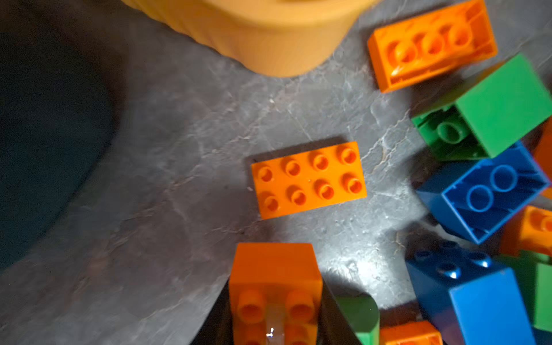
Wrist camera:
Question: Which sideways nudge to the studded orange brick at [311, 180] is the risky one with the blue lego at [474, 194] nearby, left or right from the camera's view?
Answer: right

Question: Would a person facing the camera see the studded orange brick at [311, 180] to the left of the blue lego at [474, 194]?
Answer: no

